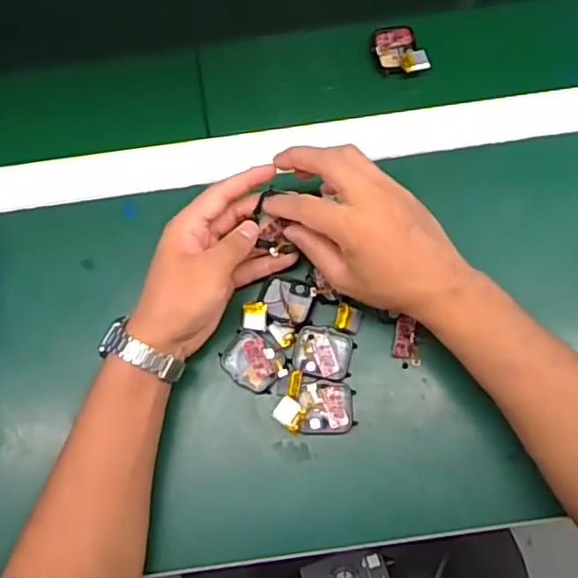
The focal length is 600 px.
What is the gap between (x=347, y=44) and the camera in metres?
0.52

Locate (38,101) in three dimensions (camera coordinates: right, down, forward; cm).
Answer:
(-30.2, -22.6, 71.9)

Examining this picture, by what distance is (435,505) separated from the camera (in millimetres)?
430

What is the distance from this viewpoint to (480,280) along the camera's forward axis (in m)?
0.40

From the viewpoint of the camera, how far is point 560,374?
0.38 m

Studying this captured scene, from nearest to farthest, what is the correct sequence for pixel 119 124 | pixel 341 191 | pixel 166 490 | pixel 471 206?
pixel 341 191
pixel 166 490
pixel 471 206
pixel 119 124

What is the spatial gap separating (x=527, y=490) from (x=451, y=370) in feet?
0.32

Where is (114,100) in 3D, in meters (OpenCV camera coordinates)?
(-0.223, -0.241, 0.764)

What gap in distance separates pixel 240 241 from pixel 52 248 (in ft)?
0.54

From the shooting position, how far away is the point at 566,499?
38.8 cm

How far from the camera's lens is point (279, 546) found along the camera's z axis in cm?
42.5

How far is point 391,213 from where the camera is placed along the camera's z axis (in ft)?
1.26

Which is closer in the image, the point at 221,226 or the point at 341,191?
the point at 341,191

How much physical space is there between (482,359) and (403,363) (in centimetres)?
7.5

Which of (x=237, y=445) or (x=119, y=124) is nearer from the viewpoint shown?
(x=237, y=445)

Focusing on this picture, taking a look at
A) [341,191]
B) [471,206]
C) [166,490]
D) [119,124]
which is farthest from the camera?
[119,124]

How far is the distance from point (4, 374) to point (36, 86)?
1.334 ft

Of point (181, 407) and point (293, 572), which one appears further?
point (293, 572)

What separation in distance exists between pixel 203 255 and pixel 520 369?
22.3 centimetres

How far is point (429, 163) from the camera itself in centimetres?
48.3

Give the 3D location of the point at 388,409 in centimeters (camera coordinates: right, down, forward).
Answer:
(7.5, 9.0, 44.8)

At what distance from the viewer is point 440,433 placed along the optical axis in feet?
1.45

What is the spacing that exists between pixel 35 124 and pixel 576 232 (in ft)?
2.01
